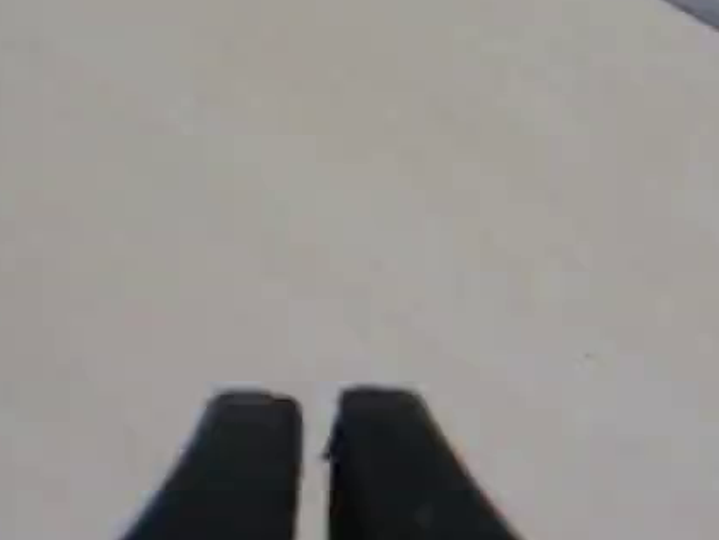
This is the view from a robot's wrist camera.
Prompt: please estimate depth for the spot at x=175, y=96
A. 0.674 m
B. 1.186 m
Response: A

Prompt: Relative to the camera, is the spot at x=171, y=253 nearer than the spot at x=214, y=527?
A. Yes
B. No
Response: B

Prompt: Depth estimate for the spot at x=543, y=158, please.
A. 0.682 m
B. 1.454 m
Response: A

